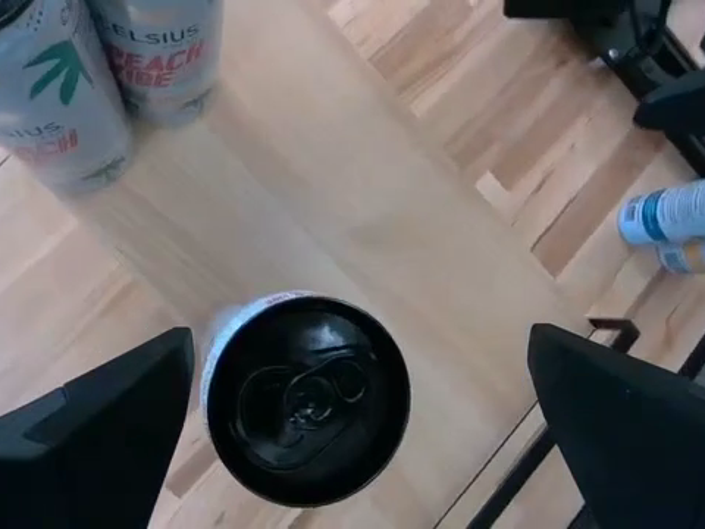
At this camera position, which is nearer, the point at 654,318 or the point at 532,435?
the point at 532,435

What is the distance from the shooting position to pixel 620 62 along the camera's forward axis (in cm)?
53.8

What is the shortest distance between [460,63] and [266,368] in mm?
459

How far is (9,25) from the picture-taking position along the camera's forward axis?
10.8cm

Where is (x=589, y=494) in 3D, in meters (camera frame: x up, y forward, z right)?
(-0.042, 0.089, 0.043)

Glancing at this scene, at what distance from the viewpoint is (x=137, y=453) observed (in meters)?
0.076

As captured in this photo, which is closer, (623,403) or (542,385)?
(623,403)

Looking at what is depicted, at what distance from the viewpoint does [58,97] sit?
0.144 m

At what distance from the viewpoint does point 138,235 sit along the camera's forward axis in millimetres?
255

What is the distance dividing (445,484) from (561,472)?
261 mm

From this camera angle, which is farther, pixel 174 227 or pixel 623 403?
pixel 174 227

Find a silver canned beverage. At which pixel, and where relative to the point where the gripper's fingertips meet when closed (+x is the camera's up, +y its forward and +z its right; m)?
(306, 400), offset (-0.015, 0.013, -0.014)

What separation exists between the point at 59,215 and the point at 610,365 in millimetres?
405

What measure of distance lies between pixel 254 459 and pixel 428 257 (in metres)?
0.211

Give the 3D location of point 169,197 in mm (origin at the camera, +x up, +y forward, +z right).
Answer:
(38, 262, -104)

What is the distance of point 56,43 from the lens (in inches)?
4.89

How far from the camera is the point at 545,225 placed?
1.687 ft

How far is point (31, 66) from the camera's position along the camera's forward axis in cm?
12.3
